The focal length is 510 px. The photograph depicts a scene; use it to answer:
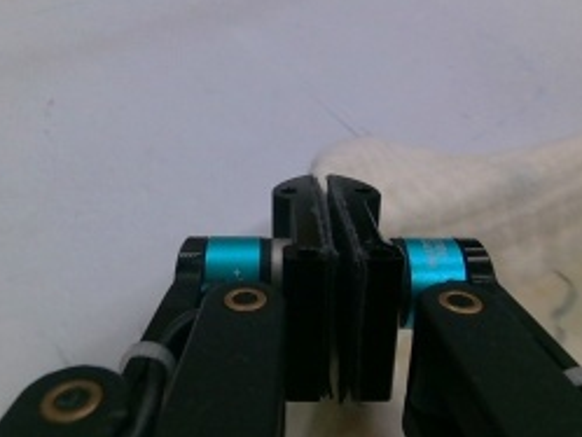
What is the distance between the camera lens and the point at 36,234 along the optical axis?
169mm

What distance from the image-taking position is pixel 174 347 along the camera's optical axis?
7.1cm

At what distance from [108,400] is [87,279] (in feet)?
0.387

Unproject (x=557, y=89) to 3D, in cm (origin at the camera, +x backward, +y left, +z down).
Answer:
(-28.1, -14.7, -7.1)

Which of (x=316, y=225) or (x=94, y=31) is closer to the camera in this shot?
(x=316, y=225)

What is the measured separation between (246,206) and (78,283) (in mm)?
65

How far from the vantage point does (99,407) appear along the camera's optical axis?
53mm

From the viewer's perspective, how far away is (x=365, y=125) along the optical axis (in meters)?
0.234

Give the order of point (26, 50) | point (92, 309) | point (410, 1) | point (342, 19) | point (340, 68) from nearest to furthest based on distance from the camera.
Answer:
1. point (92, 309)
2. point (26, 50)
3. point (340, 68)
4. point (342, 19)
5. point (410, 1)

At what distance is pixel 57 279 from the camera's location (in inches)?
6.33

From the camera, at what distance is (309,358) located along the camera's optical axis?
0.081m

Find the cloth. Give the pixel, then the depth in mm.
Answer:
[524,190], 165 mm

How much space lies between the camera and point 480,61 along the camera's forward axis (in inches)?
11.23

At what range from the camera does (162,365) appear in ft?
0.214

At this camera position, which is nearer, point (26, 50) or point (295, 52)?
point (26, 50)

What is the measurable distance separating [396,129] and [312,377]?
0.570 feet

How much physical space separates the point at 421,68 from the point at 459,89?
0.074 ft

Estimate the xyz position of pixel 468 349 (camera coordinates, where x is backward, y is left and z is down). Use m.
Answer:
(-0.062, -0.021, 0.016)
